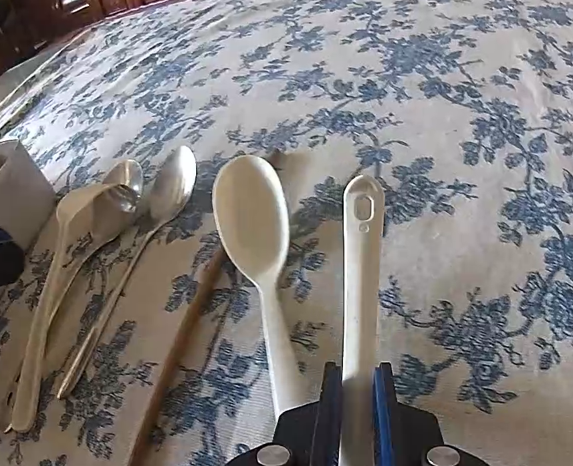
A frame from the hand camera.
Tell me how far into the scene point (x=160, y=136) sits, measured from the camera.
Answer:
Point (x=160, y=136) appears at a camera distance of 0.279 m.
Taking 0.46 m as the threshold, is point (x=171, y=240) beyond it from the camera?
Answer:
no
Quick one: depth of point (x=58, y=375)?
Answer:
The camera is separated from point (x=58, y=375) by 0.165 m.
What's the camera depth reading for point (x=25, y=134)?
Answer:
Seen from the camera, point (x=25, y=134) lies at a depth of 0.391 m.
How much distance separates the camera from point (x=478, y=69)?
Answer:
The depth of point (x=478, y=69) is 0.248 m.
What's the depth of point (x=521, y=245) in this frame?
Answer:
The camera is separated from point (x=521, y=245) by 0.149 m.
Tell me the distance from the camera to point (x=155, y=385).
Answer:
The photo places point (x=155, y=385) at a depth of 0.150 m.
